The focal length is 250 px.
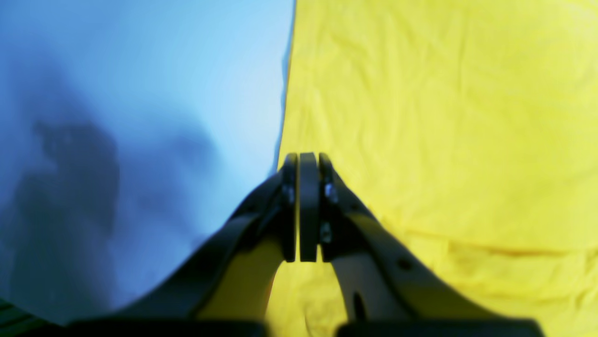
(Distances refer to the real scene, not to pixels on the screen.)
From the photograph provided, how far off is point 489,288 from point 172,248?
270 millimetres

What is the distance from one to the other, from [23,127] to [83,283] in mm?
166

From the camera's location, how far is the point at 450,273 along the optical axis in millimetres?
201

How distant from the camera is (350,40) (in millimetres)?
228

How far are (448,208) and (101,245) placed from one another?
0.315 m

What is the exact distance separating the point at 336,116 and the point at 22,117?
308 mm

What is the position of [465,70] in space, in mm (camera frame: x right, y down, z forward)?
(134, -84, 210)

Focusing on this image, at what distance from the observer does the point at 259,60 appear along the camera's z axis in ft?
0.787

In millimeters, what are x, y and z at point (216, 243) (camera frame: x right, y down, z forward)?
(-24, 19, 68)

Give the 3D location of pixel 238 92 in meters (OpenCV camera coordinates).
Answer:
(-0.062, -0.074, 0.240)

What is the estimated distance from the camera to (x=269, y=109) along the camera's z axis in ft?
0.771

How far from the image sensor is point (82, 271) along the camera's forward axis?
9.50 inches

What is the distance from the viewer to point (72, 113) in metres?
0.243

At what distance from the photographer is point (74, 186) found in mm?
244

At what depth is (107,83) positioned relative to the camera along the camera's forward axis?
24.3 cm

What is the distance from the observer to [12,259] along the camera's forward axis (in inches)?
9.83

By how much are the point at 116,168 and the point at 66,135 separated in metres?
0.062

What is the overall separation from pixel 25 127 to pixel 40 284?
0.157 m
